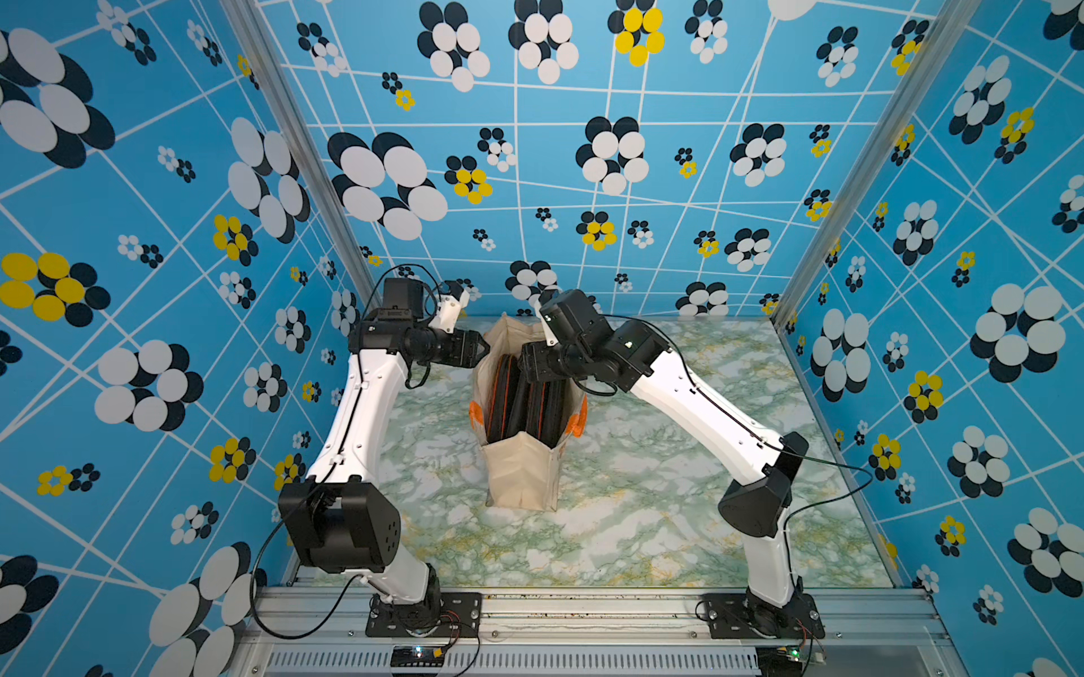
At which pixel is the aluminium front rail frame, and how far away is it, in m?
(313, 631), 0.412 m
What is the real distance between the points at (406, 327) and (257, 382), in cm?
39.9
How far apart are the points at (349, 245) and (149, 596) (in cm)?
76.7
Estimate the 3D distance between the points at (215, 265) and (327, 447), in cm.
43.8
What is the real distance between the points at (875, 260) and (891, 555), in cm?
62.1
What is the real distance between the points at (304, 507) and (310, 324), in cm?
61.7
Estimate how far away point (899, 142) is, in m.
0.83
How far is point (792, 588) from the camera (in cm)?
63.6
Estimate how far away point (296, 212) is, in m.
0.88
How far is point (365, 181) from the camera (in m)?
0.94
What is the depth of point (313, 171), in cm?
89.1
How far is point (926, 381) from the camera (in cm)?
77.7
